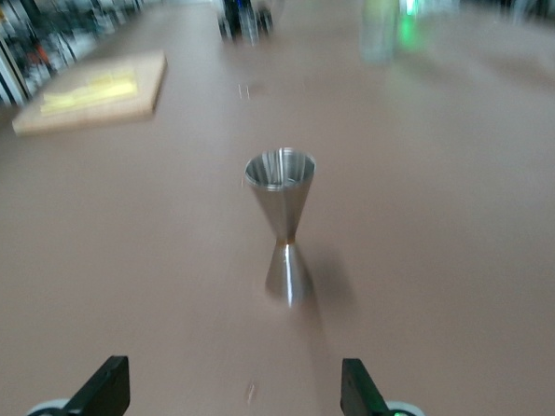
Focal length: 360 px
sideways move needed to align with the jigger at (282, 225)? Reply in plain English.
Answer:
2.6 cm right to line up with the jigger at (282, 225).
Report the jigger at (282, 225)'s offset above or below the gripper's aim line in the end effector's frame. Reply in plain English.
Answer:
Moving 5.5 cm up aligns it.
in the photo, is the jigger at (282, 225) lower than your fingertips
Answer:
No.
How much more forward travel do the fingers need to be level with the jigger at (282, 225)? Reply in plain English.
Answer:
9.9 cm.
